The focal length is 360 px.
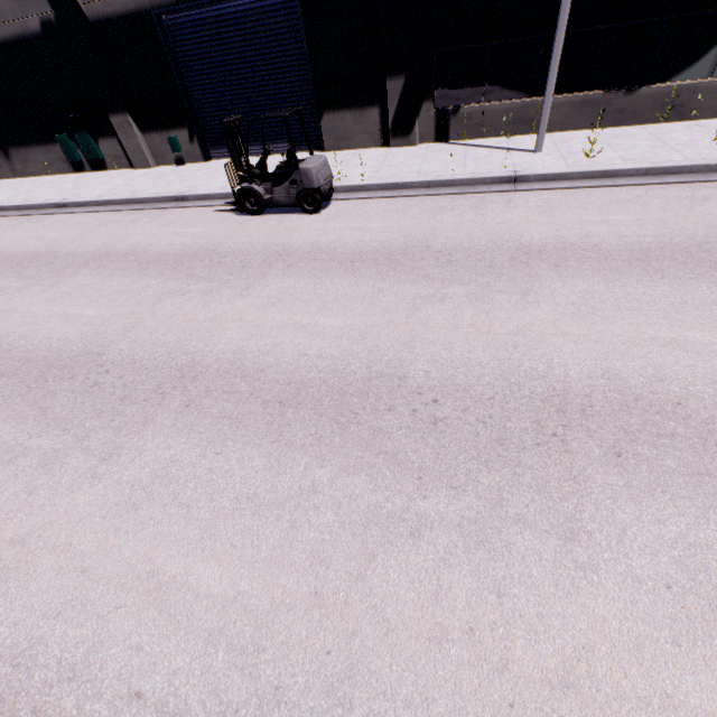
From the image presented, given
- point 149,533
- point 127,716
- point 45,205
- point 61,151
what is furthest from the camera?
point 61,151

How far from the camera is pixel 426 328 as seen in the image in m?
5.37

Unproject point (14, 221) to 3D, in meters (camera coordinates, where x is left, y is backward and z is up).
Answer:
(12.18, -12.67, 4.85)

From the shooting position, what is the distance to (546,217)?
7.61 m

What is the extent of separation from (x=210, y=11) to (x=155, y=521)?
602 inches

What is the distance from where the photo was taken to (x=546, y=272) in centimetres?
607

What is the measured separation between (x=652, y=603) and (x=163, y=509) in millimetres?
4354

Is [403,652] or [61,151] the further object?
[61,151]

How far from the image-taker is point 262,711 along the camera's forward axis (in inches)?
98.1

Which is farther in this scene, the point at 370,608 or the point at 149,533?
the point at 149,533

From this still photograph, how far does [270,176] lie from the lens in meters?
9.90

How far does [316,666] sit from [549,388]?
11.8 ft

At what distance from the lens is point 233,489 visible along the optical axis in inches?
149

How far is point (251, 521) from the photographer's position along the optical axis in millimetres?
3510

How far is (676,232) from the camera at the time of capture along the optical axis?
6.51 m

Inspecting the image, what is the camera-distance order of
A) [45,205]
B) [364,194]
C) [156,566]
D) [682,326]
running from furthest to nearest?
[45,205] > [364,194] > [682,326] > [156,566]

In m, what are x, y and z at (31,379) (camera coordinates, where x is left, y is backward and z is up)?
(5.17, -5.67, -0.33)

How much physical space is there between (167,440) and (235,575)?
6.49 feet

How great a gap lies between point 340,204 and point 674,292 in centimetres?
758

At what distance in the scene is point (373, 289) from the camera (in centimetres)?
636

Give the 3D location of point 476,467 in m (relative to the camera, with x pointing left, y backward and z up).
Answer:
(-1.20, -3.63, -1.11)

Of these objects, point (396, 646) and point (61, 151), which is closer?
point (396, 646)

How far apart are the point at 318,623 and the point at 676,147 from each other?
1274 centimetres
